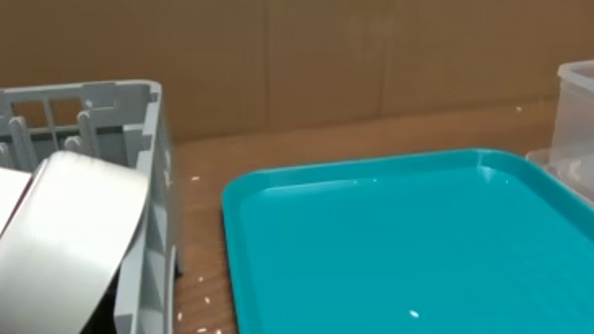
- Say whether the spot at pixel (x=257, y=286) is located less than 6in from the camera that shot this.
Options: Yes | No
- No
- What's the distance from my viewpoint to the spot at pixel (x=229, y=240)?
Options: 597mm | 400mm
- 400mm
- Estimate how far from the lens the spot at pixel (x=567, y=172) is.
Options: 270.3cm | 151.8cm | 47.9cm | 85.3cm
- 47.9cm
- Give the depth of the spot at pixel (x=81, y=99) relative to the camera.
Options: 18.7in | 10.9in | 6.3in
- 18.7in
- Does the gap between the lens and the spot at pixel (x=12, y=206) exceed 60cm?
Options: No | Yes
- No
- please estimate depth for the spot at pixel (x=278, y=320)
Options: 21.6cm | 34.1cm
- 34.1cm
